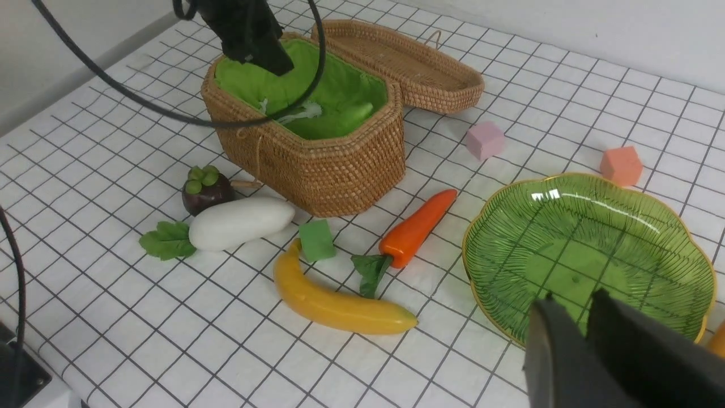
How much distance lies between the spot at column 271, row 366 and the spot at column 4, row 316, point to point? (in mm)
343 mm
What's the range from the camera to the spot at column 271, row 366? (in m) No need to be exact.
0.54 m
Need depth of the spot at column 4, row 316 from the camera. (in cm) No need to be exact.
61 cm
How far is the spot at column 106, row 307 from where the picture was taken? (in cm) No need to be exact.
61 cm
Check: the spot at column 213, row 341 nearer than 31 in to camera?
yep
